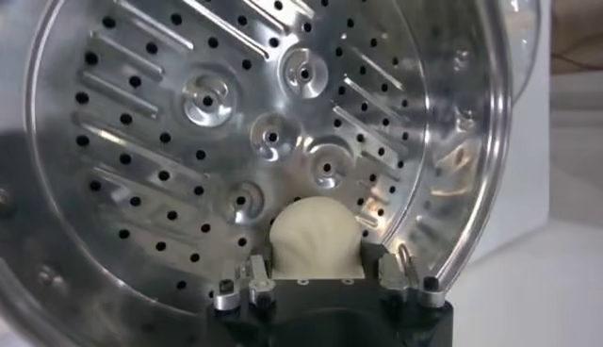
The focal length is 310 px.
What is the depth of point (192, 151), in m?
0.21
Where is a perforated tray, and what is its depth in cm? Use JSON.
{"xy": [236, 132], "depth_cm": 21.4}
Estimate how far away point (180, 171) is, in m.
0.20
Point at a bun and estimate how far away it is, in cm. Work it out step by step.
Location: (316, 240)
Edge pixels: (270, 241), (361, 236)
Size in the image = sqrt((361 - 270)^2 + (241 - 236)^2) = 91 px
Actual size ≈ 6.6 cm
Depth = focal length * actual size / size in the image = 310 * 6.6 / 91 = 22.5 cm
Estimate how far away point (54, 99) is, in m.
0.17
